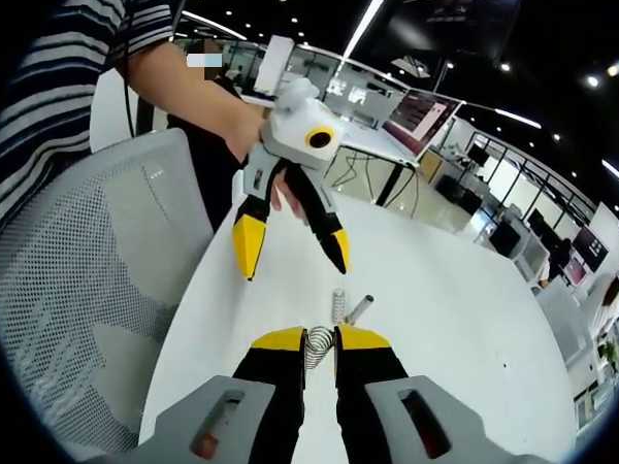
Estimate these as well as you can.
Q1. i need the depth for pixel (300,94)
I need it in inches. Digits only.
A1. 7.2

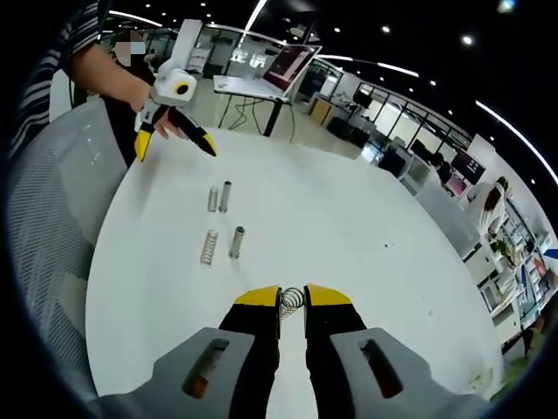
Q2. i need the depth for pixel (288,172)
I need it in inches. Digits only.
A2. 19.7

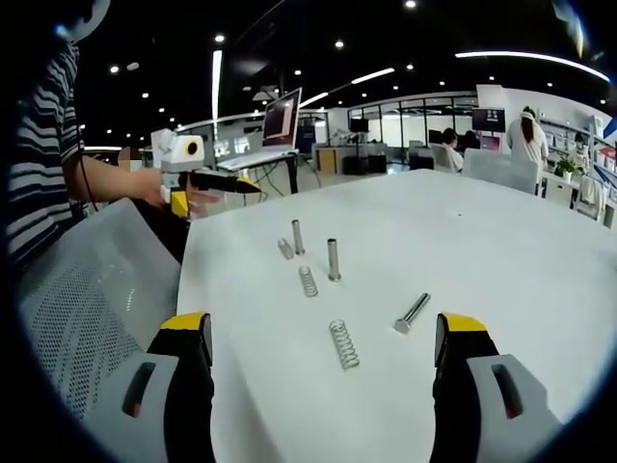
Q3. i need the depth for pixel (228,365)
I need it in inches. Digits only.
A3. 6.0

